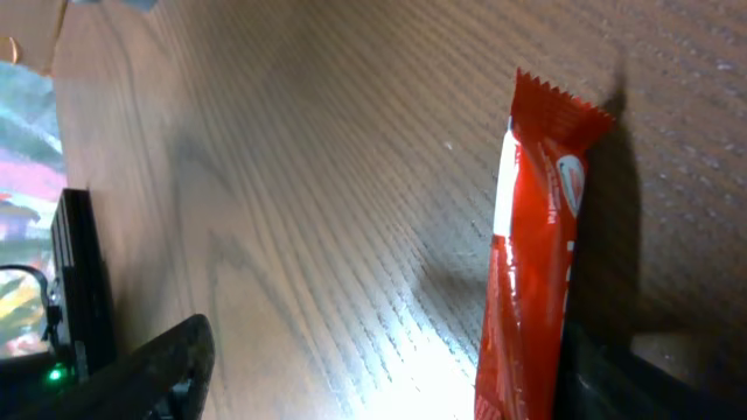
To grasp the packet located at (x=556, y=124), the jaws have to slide right.
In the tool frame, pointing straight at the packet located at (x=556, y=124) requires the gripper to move up.
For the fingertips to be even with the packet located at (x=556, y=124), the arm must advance 0.4 inches.
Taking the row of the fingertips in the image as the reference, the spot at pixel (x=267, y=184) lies above it.
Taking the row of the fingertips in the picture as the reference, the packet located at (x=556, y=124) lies above it.
